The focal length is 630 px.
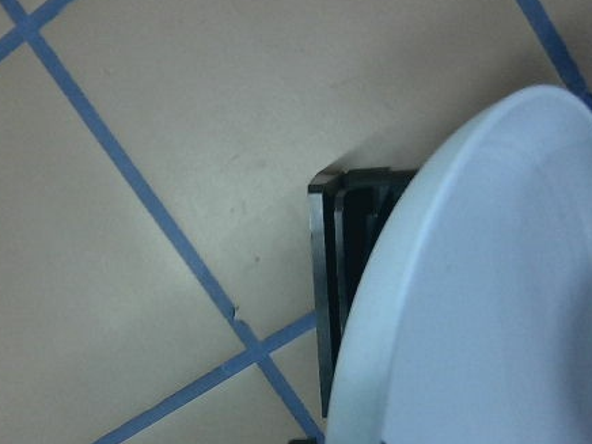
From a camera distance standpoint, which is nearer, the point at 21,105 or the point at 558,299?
the point at 558,299

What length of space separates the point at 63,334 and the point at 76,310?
0.02 m

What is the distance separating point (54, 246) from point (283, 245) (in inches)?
5.51

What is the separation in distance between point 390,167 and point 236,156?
0.286 feet

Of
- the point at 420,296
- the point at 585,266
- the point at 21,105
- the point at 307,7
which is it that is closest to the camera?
the point at 420,296

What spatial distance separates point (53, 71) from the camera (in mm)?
364

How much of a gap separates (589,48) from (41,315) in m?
0.35

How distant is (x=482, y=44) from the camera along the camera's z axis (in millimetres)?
339

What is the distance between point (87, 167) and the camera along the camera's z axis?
1.219ft

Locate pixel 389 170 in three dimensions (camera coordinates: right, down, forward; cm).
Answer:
(5.1, -2.8, 35.0)

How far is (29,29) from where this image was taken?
361 mm

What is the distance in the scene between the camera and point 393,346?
0.13m

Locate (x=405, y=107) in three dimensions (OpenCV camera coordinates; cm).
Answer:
(6.0, -6.2, 34.9)

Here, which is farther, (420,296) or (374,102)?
(374,102)

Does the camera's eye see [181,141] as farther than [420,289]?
Yes

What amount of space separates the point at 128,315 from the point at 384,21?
8.95 inches

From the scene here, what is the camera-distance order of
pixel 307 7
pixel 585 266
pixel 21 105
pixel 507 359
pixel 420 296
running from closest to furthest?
pixel 420 296 < pixel 507 359 < pixel 585 266 < pixel 307 7 < pixel 21 105

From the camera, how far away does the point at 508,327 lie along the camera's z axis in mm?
205

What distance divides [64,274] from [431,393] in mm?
276

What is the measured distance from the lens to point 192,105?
36.0 centimetres

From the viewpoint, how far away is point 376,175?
1.105ft

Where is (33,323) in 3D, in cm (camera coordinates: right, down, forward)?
(-16.6, 6.4, 39.2)

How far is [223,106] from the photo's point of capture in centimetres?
35.8
